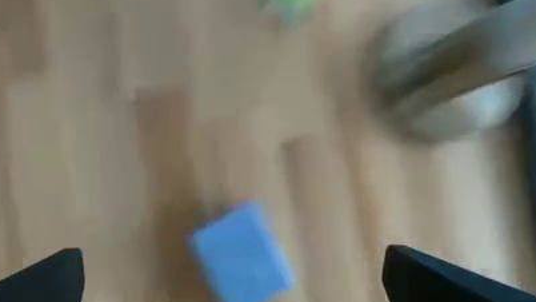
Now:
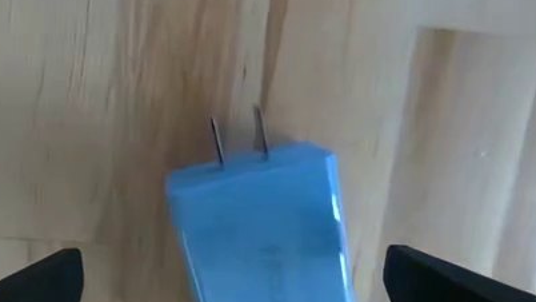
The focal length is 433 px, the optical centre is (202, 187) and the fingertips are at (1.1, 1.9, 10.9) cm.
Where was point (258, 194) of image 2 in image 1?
[229, 230]
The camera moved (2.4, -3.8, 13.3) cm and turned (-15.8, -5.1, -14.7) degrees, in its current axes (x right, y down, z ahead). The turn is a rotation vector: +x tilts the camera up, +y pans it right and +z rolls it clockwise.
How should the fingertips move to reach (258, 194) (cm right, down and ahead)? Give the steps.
Match in image 1: (229, 230)
Lens distortion: small
With the camera's turn undone = (229, 230) rotated by (15.8, 5.1, 14.7) degrees = (272, 121)
Parallax in y = 121 − 194 = -73 px
Pixels from centre = 121 − 187 = -66 px
Depth = (focal length × move down − pixels from centre × move ahead) / parallax = (433 × (-3.8) − (-66) × 13.3) / (-73) = (-1645.4 − (-877.8)) / (-73) = -767.6 / (-73) = 10.5 cm
Right of the camera = (x − centre x) × depth / focal length = (258 − 202) × 10.5 / 433 = 1.4 cm
Down from the camera = (y − centre y) × depth / focal length = (194 − 187) × 10.5 / 433 = 0.2 cm
Offset = (right, down, depth) − fingertips = (1.4, 0.2, 10.5) − (1.1, 1.9, 10.9) = (0.3, -1.7, -0.4) cm
Between the fingers? maybe
